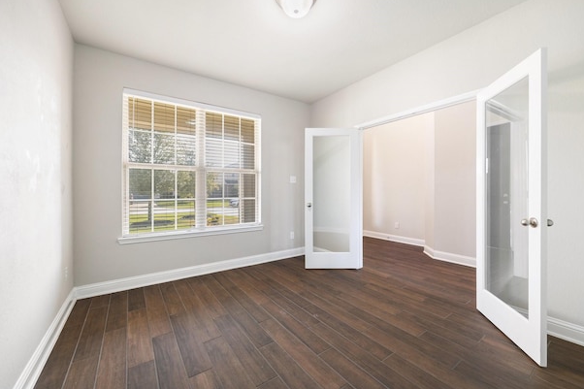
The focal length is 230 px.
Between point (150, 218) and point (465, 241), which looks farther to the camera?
point (465, 241)

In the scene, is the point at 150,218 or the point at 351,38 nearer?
the point at 351,38

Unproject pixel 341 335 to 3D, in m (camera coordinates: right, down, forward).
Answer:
(0.41, 1.14, 1.87)

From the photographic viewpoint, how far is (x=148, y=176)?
2944 millimetres

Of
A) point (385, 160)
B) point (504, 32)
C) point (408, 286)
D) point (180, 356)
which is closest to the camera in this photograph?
point (180, 356)

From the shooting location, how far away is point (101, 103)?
263cm

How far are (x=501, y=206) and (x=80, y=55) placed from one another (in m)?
4.53

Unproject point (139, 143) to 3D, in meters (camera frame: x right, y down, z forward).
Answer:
(-1.90, -0.64, 2.89)

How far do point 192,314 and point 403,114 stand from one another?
325 centimetres

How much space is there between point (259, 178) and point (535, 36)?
3.37 metres

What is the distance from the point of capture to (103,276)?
263 cm

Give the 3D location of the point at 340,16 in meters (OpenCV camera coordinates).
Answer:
(0.45, -1.65, 2.12)

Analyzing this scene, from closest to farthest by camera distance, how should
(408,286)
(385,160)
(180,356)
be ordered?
(180,356) < (408,286) < (385,160)

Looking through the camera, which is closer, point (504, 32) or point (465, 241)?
point (504, 32)

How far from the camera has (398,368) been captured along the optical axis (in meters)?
1.51

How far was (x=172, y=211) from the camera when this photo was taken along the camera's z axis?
3.10 meters

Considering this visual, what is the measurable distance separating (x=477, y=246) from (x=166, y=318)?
303 centimetres

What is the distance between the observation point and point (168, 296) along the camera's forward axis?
2582 mm

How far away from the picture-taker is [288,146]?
4.08m

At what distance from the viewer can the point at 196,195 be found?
3295 millimetres

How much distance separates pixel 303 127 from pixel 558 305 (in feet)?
12.4

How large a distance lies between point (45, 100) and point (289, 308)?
264cm

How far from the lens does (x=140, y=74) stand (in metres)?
2.85
